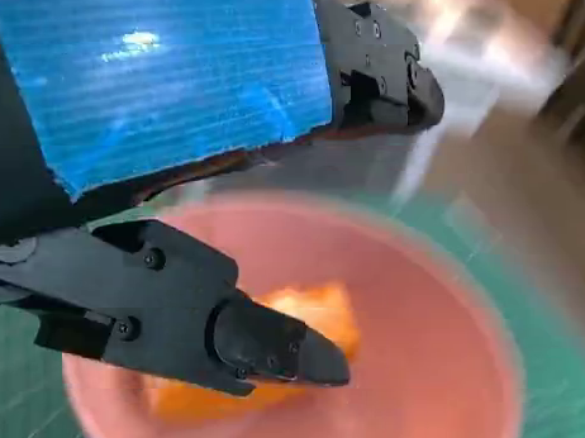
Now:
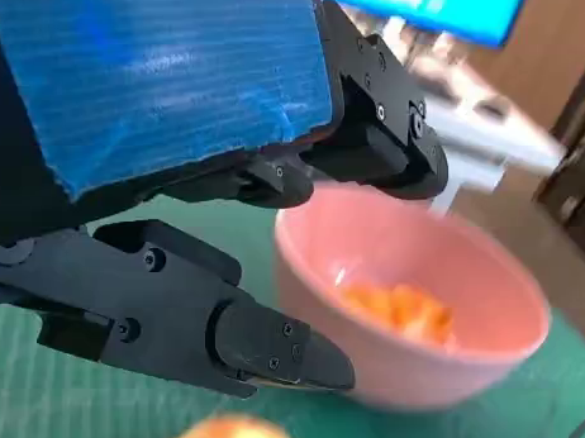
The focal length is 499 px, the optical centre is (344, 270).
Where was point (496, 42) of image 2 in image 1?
out of view
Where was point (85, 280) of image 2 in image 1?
on the gripper
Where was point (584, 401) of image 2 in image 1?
out of view
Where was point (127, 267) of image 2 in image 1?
on the gripper
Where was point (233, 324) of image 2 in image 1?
on the gripper
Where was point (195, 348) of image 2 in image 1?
on the gripper
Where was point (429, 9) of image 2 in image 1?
out of view
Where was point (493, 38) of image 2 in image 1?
out of view
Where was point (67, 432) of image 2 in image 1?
out of view
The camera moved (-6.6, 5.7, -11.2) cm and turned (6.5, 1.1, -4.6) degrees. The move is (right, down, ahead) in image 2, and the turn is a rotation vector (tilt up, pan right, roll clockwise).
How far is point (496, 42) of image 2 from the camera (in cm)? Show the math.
Match in image 1: out of view, so can't triangulate
Estimated depth ≈ 112.3 cm
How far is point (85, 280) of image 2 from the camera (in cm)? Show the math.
Match in image 1: it moves with the camera, so can't triangulate
Estimated depth ≈ 7.3 cm
